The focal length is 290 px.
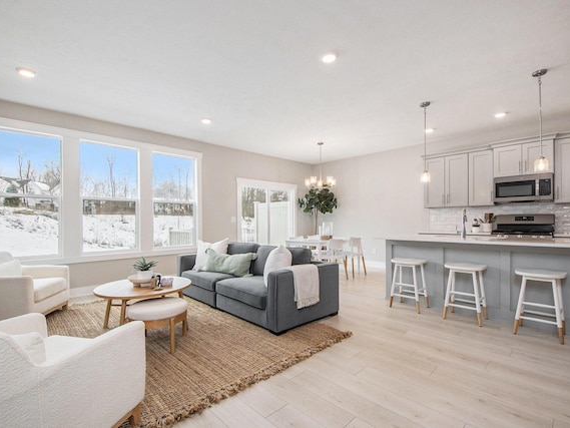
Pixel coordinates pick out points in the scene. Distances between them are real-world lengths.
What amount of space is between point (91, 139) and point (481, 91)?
576 cm

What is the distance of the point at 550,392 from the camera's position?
2027mm

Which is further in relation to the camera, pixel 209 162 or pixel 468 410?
pixel 209 162

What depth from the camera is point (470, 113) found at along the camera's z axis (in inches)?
180

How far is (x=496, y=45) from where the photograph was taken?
2743mm

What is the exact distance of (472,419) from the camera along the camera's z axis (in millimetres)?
1750

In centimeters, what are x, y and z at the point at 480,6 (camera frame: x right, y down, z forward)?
(151, -161, 225)

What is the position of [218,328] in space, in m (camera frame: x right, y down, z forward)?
(-0.73, 1.25, 3.10)

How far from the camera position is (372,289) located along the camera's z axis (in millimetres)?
4900

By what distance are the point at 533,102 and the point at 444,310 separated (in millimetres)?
3263

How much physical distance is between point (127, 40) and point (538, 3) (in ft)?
11.1

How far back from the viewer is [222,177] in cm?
630

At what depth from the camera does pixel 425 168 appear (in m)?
6.06

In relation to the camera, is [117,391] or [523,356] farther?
[523,356]

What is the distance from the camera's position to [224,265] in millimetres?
3984

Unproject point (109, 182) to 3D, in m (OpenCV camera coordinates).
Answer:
(-3.01, -0.53, 4.82)

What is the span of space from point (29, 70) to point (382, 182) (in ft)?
21.5

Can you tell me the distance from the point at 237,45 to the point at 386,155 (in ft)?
16.9

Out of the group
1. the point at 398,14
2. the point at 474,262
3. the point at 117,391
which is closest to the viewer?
the point at 117,391

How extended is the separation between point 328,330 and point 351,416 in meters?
1.31

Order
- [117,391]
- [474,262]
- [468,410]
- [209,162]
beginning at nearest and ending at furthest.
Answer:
1. [117,391]
2. [468,410]
3. [474,262]
4. [209,162]

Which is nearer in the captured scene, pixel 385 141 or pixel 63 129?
pixel 63 129

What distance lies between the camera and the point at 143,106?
4.12 meters
